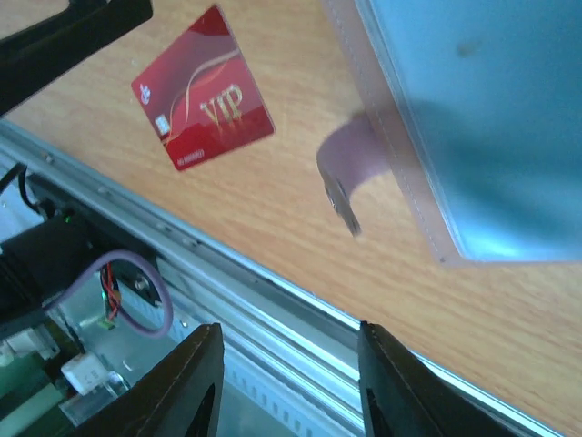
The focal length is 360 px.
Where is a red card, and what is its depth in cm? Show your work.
Pixel: (198, 96)
Opposite edges: (173, 43), (225, 151)
Span in the image = √((225 − 173)² + (151 − 43)²) = 120 px
True span ≈ 5.3 cm
Distance from the camera = focal length × true span / span in the image = 360 × 5.3 / 120 = 15.9 cm
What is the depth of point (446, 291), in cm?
13.7
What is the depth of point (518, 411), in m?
0.146
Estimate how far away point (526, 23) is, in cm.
8.0
